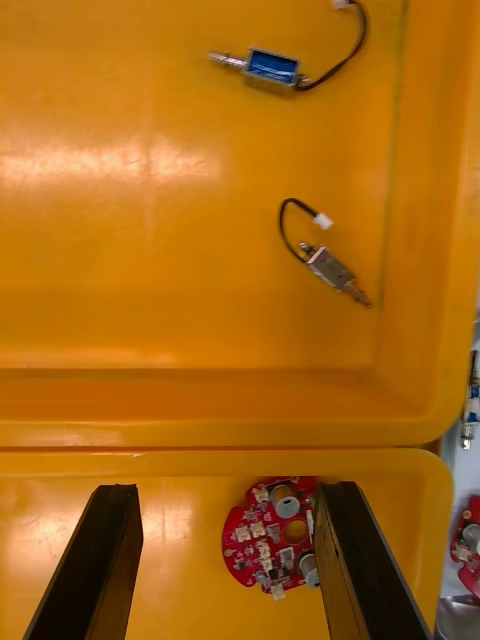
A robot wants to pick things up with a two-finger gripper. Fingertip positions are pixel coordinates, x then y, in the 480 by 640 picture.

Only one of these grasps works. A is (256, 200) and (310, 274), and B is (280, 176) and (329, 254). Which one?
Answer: B

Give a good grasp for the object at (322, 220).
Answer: [[284, 227], [322, 199]]

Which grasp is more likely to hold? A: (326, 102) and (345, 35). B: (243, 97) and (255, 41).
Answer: B

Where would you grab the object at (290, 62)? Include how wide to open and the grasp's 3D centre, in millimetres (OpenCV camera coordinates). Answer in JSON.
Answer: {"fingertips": [[243, 102], [261, 36]], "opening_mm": 38, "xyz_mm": [13, -141, 228]}

